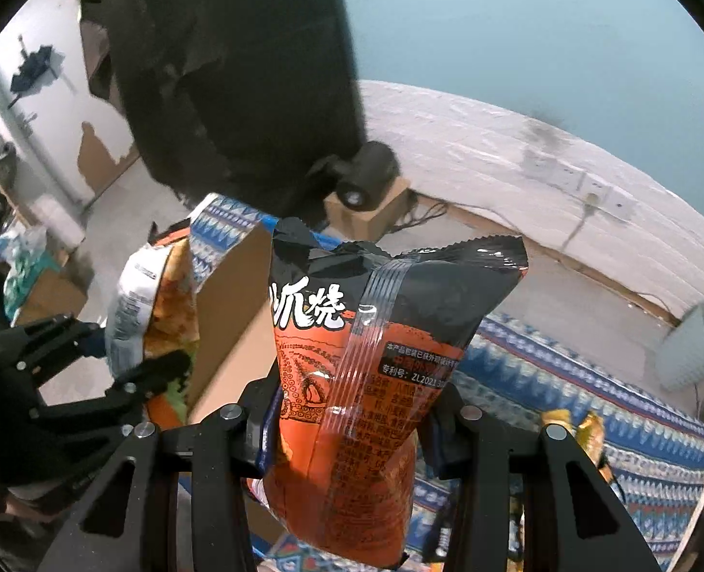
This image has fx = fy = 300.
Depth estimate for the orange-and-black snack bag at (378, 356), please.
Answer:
roughly 74 millimeters
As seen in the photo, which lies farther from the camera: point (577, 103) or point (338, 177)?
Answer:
point (338, 177)
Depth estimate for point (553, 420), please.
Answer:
roughly 260 millimeters
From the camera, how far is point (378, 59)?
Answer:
roughly 641 millimeters
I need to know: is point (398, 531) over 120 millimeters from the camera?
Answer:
no
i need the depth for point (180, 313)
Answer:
roughly 147 millimeters
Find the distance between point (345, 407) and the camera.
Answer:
roughly 74 millimeters
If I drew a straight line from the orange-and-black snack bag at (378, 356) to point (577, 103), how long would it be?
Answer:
roughly 746 millimeters
